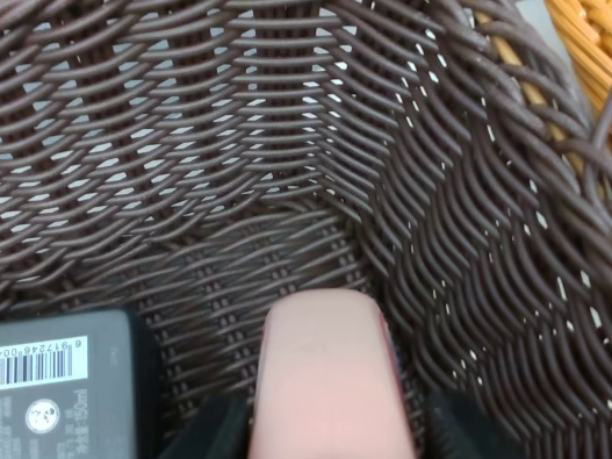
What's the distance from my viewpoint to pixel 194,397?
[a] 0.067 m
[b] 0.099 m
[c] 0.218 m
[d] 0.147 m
c
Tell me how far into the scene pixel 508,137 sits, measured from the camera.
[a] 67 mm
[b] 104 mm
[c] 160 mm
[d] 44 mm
c
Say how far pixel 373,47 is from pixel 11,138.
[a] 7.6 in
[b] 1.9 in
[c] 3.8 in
c
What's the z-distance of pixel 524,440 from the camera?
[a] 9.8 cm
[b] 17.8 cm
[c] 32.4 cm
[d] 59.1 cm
b
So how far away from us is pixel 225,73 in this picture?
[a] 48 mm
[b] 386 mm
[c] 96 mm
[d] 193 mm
d
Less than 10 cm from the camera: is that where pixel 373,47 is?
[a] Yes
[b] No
b
